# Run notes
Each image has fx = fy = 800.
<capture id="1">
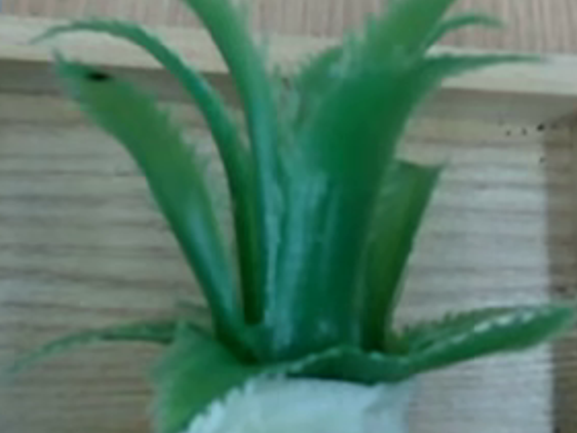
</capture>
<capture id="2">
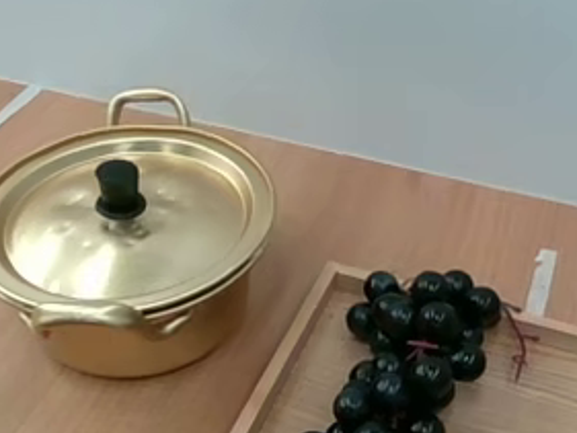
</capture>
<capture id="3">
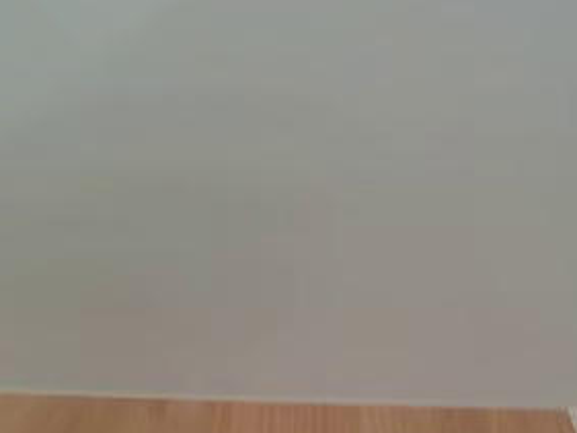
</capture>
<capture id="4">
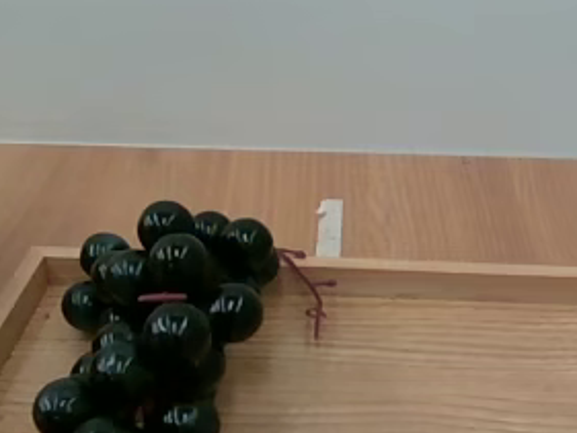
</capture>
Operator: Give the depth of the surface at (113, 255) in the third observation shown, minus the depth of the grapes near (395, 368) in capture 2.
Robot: 0.102 m
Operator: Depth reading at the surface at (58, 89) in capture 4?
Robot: approx. 0.484 m
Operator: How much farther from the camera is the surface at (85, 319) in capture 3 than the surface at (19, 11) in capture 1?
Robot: 0.345 m
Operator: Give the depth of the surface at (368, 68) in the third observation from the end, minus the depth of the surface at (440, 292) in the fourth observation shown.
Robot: 0.234 m
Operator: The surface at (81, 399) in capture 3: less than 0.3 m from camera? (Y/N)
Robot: N
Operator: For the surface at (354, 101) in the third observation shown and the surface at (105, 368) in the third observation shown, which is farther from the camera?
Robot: the surface at (105, 368) in the third observation shown
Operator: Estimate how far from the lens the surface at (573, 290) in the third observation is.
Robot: approx. 0.477 m
